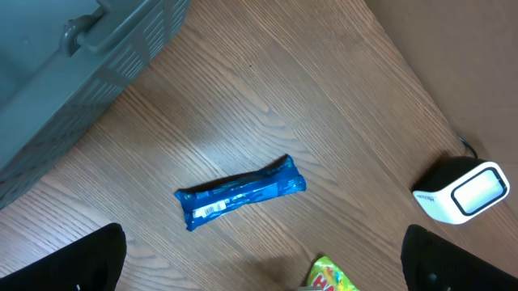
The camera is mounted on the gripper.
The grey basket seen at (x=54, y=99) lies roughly 15.6 cm from the fingertips.
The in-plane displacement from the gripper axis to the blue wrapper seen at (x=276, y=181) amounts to 2.4 cm to the right and 15.3 cm down.
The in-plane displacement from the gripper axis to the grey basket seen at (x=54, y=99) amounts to 12.7 cm to the left and 2.7 cm up.
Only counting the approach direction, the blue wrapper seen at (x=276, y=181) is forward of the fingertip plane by 26.7 cm.
